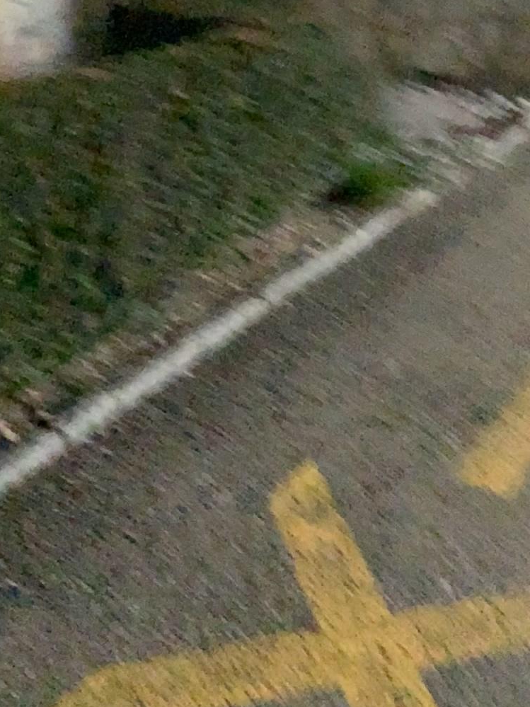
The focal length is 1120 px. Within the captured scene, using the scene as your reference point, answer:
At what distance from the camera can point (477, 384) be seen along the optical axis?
3136 millimetres

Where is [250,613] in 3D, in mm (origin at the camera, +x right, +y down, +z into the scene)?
(-28, 497, 2236)

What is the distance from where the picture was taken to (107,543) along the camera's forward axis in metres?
2.42

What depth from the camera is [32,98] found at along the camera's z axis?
274 centimetres

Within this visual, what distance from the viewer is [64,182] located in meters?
2.63

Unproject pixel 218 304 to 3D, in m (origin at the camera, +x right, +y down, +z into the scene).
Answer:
(-0.14, -0.15, 3.39)

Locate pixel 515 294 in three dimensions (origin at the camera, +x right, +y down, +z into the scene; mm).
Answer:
(811, -191, 3616)

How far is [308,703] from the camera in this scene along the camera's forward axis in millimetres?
1974

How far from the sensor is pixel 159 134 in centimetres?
303

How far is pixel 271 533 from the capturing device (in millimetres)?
2434

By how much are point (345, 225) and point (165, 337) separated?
108 centimetres

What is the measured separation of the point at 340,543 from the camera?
2331 millimetres

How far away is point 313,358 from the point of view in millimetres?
3180
